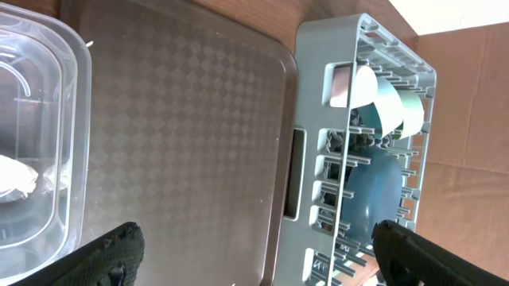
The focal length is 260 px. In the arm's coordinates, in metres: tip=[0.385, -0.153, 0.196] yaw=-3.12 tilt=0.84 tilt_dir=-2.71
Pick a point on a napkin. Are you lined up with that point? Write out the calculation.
Napkin: at (14, 176)
Where the gripper would land if lowered straight down: (96, 155)
Offset right in the picture ~ -0.056 m
Offset up in the picture ~ -0.005 m
Picture right, in the arm's axes = (cos(yaw), sin(yaw)) = (cos(-3.12), sin(-3.12)) = (-1.000, -0.022)
Picture up, in the arm's axes = (-sin(yaw), cos(yaw)) = (0.022, -1.000)
Move = offset right * picture right + offset up * picture up = -0.056 * (-1.000, -0.022) + (-0.005) * (0.022, -1.000) = (0.056, 0.006) m
Target = tip + move = (0.385, -0.153) + (0.056, 0.006) = (0.441, -0.147) m
Length of the move = sqrt(0.056**2 + 0.006**2) = 0.056 m
Lined up (within 0.02 m)? 0.056 >= 0.02, so no
